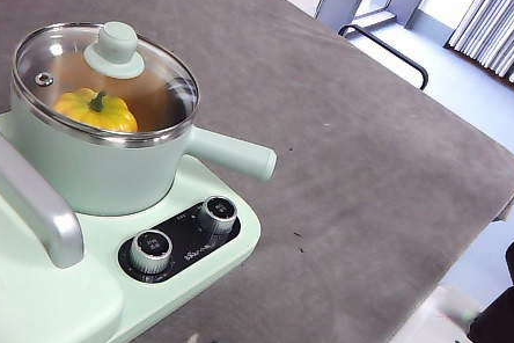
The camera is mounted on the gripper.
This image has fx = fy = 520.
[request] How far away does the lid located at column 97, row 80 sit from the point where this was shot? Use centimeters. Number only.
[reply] 42.5
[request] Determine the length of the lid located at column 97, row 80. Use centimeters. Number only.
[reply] 15.4
